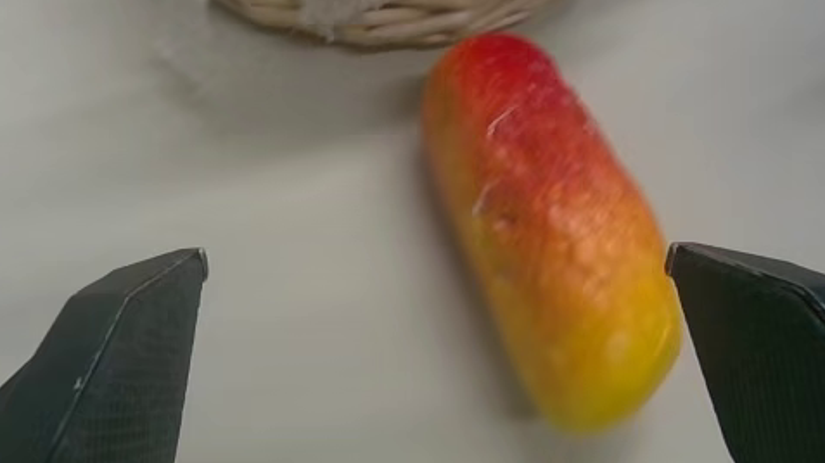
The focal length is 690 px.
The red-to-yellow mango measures 4.4 cm across.
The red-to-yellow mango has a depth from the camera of 14.9 cm.
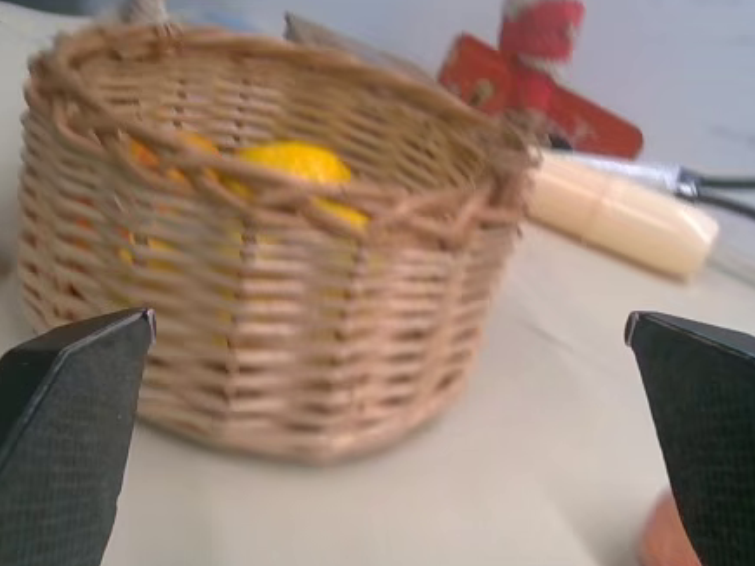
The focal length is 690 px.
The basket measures 17.3 cm across.
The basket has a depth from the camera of 21.8 cm.
